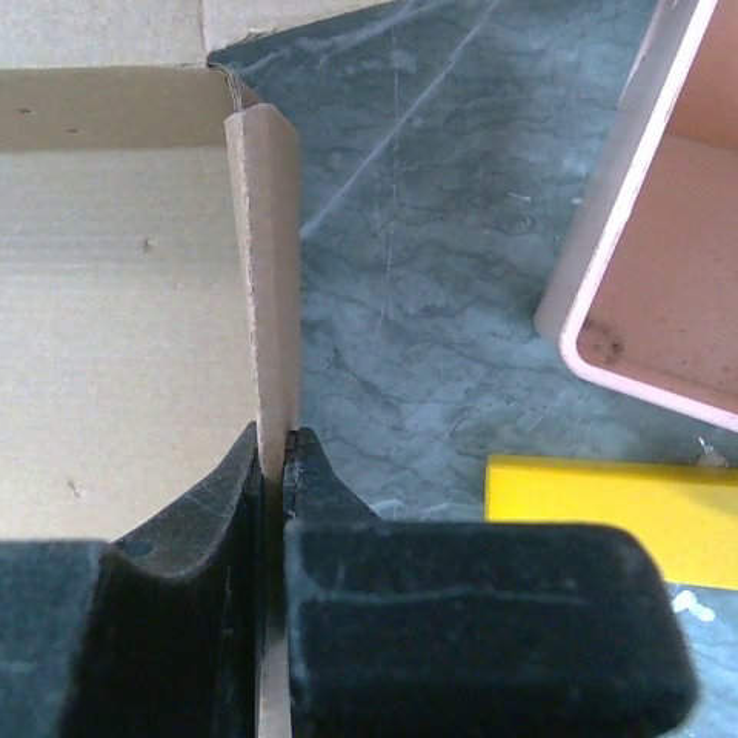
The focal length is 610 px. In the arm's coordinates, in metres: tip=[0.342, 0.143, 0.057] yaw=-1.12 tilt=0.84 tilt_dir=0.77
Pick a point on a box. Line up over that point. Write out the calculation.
Box: pixel (661, 308)
Going straight down, the gripper lands at: (345, 404)
Error right in the picture ≈ 0.089 m
Error up in the picture ≈ 0.032 m
Picture right, in the arm's axes = (cos(yaw), sin(yaw)) = (cos(-1.12), sin(-1.12)) = (0.436, -0.900)
Picture up, in the arm's axes = (-sin(yaw), cos(yaw)) = (0.900, 0.436)
Move = error right · picture right + error up · picture up = 0.089 · (0.436, -0.900) + 0.032 · (0.900, 0.436) = (0.068, -0.066) m
New position = tip + move = (0.342, 0.143) + (0.068, -0.066) = (0.410, 0.077) m
Length of the move = √(0.068² + (-0.066)²) = 0.095 m
Lined up to begin with (within 0.02 m)? 0.095 ≥ 0.02, so no
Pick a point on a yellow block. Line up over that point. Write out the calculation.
Yellow block: pixel (711, 526)
Going straight down, the gripper lands at: (345, 404)
Error right in the picture ≈ 0.101 m
Error up in the picture ≈ -0.023 m
Picture right, in the arm's axes = (cos(yaw), sin(yaw)) = (cos(-1.12), sin(-1.12)) = (0.436, -0.900)
Picture up, in the arm's axes = (-sin(yaw), cos(yaw)) = (0.900, 0.436)
Move = error right · picture right + error up · picture up = 0.101 · (0.436, -0.900) + (-0.023) · (0.900, 0.436) = (0.023, -0.101) m
New position = tip + move = (0.342, 0.143) + (0.023, -0.101) = (0.365, 0.042) m
Length of the move = √(0.023² + (-0.101)²) = 0.104 m
Lined up to begin with (within 0.02 m)? 0.104 ≥ 0.02, so no
